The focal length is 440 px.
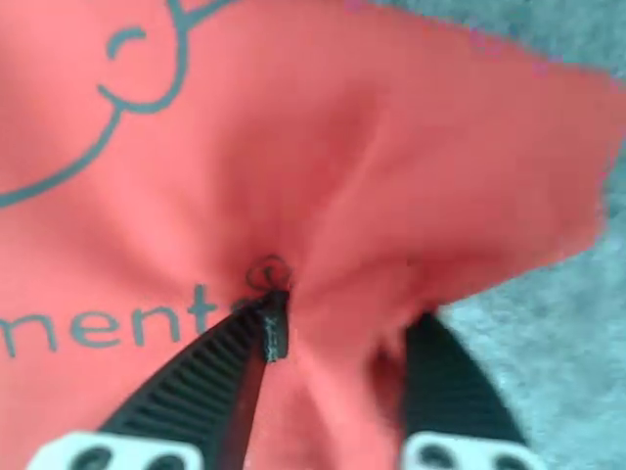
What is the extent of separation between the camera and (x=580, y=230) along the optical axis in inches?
3.99

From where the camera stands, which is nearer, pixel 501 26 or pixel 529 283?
pixel 501 26

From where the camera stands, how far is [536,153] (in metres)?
0.095

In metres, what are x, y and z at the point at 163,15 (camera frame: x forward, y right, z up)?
(0.085, -0.031, 0.042)

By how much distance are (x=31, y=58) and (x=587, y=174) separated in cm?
11.9

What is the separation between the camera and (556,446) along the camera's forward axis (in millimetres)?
132

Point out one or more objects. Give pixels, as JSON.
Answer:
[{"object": "red shirt", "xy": [294, 147]}]

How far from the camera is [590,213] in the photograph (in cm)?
9.9

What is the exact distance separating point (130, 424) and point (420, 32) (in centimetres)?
9.2

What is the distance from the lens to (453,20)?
8.7 centimetres

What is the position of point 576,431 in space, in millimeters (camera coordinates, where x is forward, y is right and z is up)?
(130, 74, -57)

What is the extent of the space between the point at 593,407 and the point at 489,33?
0.106m

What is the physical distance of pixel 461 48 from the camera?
8.6 centimetres

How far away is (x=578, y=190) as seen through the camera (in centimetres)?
9.7

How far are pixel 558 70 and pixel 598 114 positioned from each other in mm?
12

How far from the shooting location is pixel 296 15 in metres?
0.084
